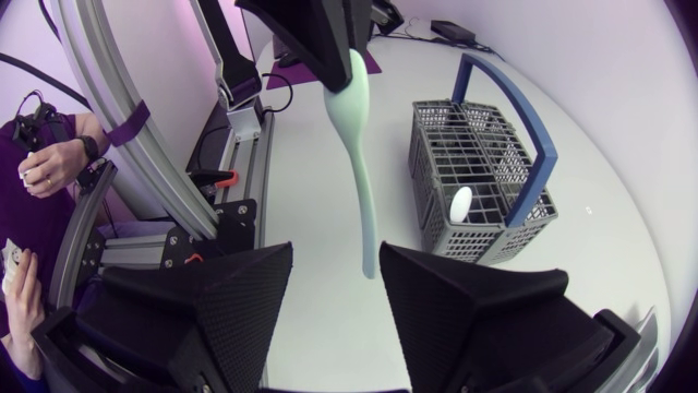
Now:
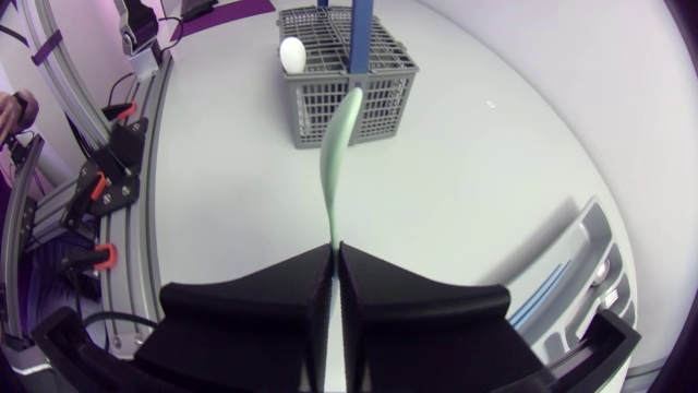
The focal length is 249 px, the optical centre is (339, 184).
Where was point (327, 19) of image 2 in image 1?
[469, 126]
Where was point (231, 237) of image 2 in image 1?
[353, 354]
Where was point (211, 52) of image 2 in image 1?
[318, 118]
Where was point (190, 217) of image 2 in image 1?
[308, 326]
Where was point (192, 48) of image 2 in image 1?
[295, 106]
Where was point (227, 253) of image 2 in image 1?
[347, 369]
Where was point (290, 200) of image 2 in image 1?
hidden
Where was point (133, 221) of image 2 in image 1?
hidden
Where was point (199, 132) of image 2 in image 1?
[316, 227]
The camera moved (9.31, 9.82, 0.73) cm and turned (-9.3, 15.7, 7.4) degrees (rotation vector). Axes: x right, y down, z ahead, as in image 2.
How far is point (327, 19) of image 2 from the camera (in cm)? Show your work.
Match in image 1: (469, 126)
Lens distortion: too large to triangulate
Depth ≈ 30.7 cm
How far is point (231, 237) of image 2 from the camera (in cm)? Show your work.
Match in image 1: (353, 354)
Lens distortion: too large to triangulate
Depth ≈ 26.1 cm
